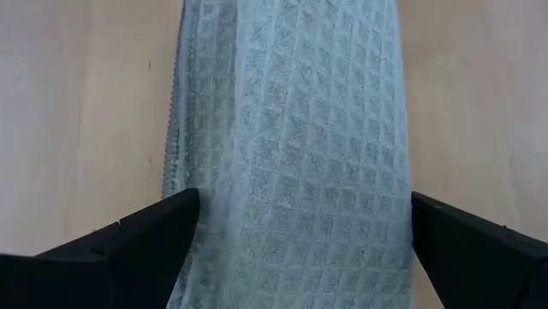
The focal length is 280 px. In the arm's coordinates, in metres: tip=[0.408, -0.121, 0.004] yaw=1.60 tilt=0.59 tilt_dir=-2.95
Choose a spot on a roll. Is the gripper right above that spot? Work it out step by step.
Roll: at (292, 129)
Spot straight below the gripper: (302, 206)
Offset right in the picture ≈ -0.001 m
Offset up in the picture ≈ 0.021 m
Picture right, in the arm's axes = (cos(yaw), sin(yaw)) = (cos(1.60), sin(1.60)) = (-0.029, 1.000)
Picture up, in the arm's axes = (-sin(yaw), cos(yaw)) = (-1.000, -0.029)
Move = offset right × picture right + offset up × picture up = -0.001 × (-0.029, 1.000) + 0.021 × (-1.000, -0.029) = (-0.021, -0.002) m
Target = tip + move = (0.408, -0.121) + (-0.021, -0.002) = (0.387, -0.123) m
Length of the move = √((-0.021)² + (-0.002)²) = 0.021 m
Lined up (within 0.02 m)? 0.021 ≥ 0.02, so no
